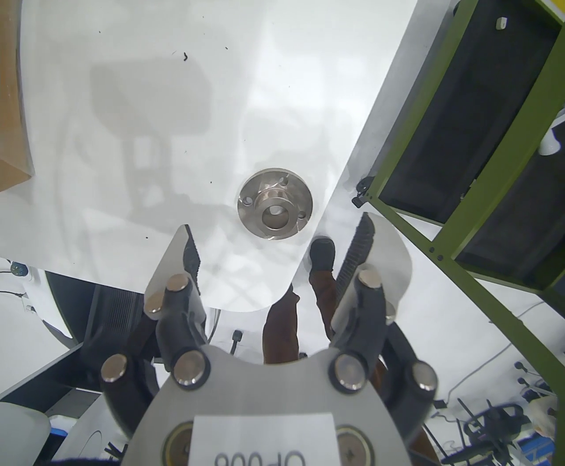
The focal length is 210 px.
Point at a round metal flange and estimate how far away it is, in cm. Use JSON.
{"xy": [275, 201], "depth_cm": 14.0}
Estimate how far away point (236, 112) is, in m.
0.133
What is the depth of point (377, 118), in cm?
68.9
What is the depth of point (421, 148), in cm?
60.8
